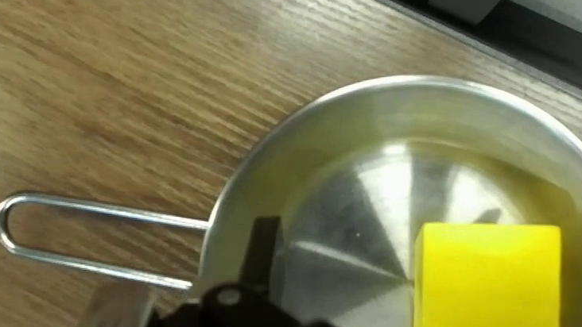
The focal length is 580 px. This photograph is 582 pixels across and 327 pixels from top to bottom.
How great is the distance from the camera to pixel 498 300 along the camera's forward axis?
165 mm

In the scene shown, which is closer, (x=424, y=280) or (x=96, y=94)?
(x=424, y=280)

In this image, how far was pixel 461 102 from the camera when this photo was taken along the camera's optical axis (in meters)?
0.181

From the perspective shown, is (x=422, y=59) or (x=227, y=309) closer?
(x=227, y=309)

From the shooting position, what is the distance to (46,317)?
0.710 feet

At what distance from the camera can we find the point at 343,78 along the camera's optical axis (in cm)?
20.3

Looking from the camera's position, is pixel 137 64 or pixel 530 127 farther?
pixel 137 64

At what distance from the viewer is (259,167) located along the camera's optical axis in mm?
189

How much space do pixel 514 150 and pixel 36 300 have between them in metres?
0.175

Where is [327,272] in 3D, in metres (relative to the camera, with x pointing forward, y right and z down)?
(0.196, 0.012, 0.037)

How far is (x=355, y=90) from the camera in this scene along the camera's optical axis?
0.183 meters

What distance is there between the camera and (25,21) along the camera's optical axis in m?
0.217

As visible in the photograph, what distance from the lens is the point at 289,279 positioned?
197 millimetres

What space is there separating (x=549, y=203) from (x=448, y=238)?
0.043 m

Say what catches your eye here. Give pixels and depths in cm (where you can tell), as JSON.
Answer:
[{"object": "wire handle", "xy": [101, 209]}, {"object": "silver pan", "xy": [339, 245], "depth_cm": 19.6}]

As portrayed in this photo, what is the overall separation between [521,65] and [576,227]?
74.0 centimetres

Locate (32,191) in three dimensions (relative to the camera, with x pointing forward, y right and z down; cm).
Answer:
(21.6, -9.1, 1.0)

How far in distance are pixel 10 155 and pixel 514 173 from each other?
176mm
